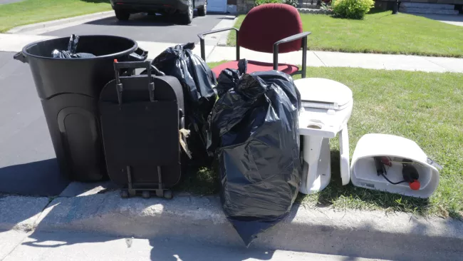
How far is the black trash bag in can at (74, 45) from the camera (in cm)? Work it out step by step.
Edges: (52, 56), (95, 55)
Actual size ~ 31.0 cm
Size in pixels = sqrt((95 - 52)**2 + (56 - 55)**2) = 43 px
Focal length ~ 380 px
Distance = focal length * actual size / size in pixels = 380 * 31.0 / 43 = 274.0 cm
